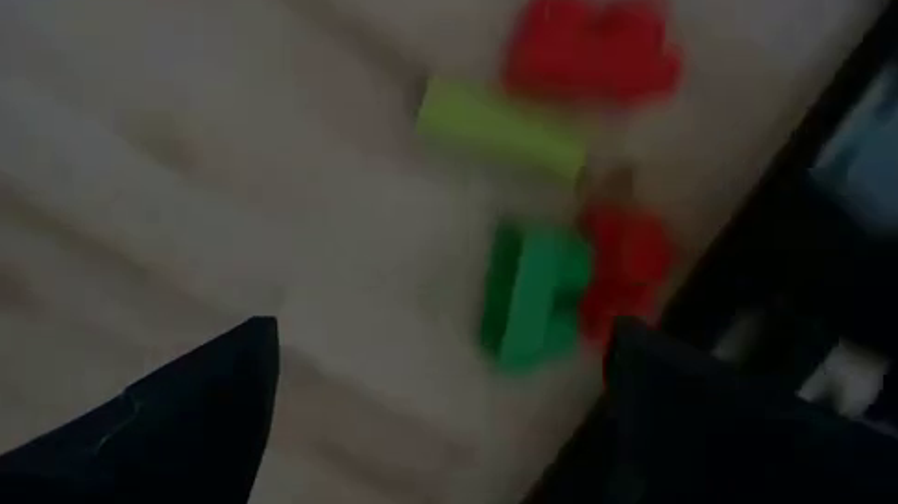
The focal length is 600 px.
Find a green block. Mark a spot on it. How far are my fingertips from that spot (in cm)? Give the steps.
Where the fingertips would meet: pixel (445, 338), depth ≈ 10.9 cm
Green block: pixel (468, 115), depth ≈ 24.7 cm
Ahead = object depth − fingertip depth = 24.7 − 10.9 = 13.8 cm
Right of the fingertips ≈ 2.3 cm
Down from the fingertips ≈ -6.9 cm
Straight-line distance = √(ahead² + right² + down²) = √(13.8² + 2.3² + (-6.9)²) = 15.6 cm
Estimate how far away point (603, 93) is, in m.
0.239
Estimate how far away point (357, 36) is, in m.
0.250
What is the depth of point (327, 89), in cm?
25.4
